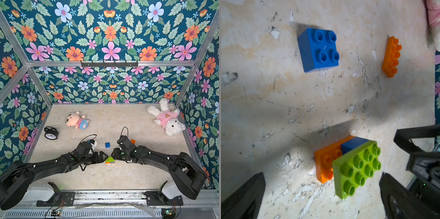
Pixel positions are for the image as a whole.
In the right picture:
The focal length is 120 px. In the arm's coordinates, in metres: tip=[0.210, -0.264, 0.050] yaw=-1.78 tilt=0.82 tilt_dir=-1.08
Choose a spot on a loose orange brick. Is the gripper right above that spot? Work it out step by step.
Loose orange brick: pixel (391, 57)
Spot straight below the gripper: (300, 164)
Error right in the picture: about 0.170 m
Error up in the picture: about 0.143 m
Picture right, in the arm's axes = (cos(yaw), sin(yaw)) = (cos(-1.78), sin(-1.78)) = (-0.208, -0.978)
Picture up, in the arm's axes = (-sin(yaw), cos(yaw)) = (0.978, -0.208)
Move = error right * picture right + error up * picture up = 0.170 * (-0.208, -0.978) + 0.143 * (0.978, -0.208) = (0.104, -0.196) m
New position = tip + move = (0.210, -0.264) + (0.104, -0.196) = (0.314, -0.460) m
Length of the move = sqrt(0.104^2 + (-0.196)^2) = 0.222 m
Lined up (within 0.02 m)? 0.222 >= 0.02, so no
